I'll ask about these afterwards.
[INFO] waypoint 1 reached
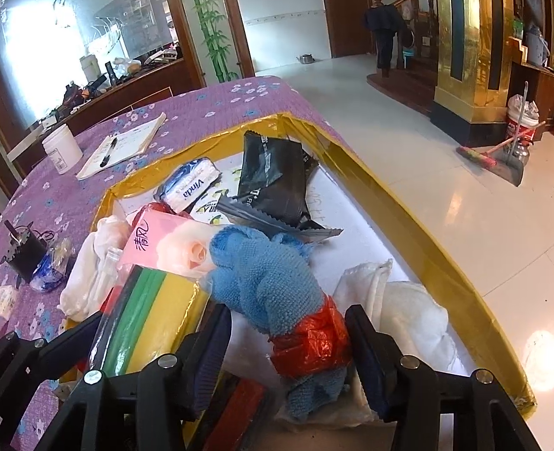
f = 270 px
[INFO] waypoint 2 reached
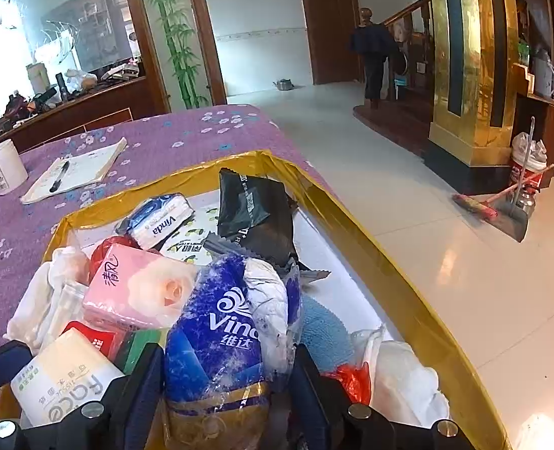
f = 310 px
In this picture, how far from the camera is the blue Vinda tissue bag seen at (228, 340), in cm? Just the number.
10.6
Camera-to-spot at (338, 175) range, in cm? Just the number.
201.5
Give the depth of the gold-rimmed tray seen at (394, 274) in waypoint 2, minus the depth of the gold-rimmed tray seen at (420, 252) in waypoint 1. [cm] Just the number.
2.7
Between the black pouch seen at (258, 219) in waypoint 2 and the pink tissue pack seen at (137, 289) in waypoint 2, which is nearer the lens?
pink tissue pack
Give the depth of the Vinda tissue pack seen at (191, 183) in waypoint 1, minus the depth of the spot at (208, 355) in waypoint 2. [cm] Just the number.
11.3
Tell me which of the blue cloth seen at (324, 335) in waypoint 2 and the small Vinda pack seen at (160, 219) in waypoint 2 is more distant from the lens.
small Vinda pack
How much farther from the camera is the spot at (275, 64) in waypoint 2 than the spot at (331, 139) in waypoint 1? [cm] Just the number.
410.3
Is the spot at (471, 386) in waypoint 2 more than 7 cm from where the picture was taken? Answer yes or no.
yes
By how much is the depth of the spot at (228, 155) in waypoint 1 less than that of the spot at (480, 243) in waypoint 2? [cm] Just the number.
110.1
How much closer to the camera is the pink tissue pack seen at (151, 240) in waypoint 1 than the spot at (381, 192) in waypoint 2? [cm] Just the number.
164.2
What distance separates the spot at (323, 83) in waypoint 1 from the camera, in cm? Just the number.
288.5
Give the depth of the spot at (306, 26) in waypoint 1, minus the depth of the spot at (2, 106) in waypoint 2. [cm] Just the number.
257.2
